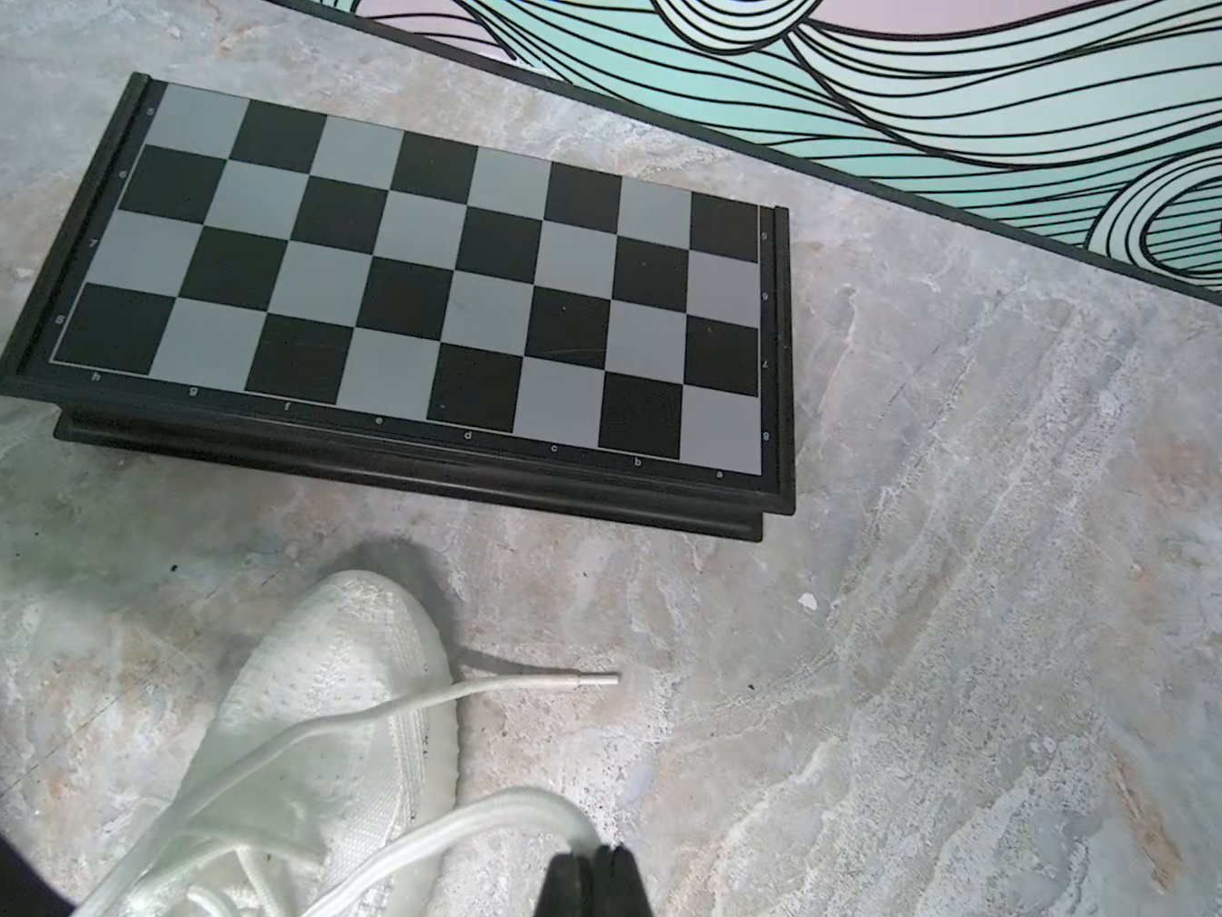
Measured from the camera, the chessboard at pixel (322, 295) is 26.2 cm away.
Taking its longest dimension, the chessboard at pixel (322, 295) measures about 32.2 cm.
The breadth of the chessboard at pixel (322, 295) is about 16.2 cm.
